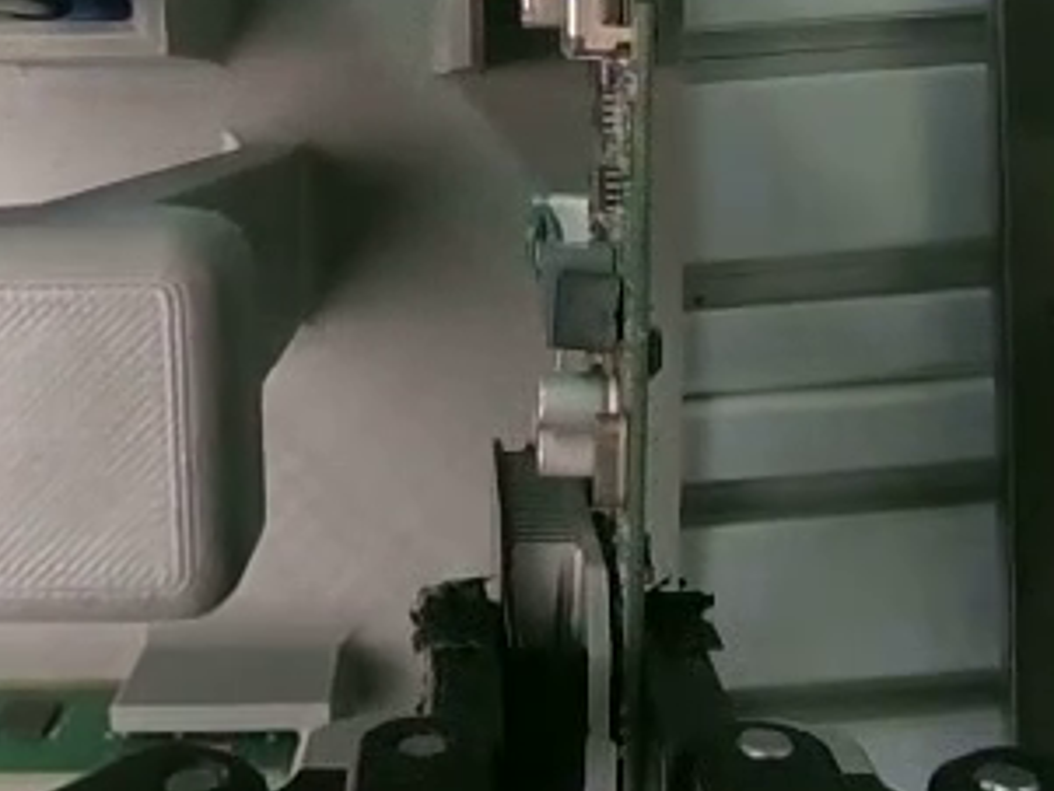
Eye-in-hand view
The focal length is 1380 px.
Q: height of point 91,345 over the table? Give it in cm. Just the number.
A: 14.2
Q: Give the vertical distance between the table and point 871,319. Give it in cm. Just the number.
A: 0.0
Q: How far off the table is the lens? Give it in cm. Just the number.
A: 23.6
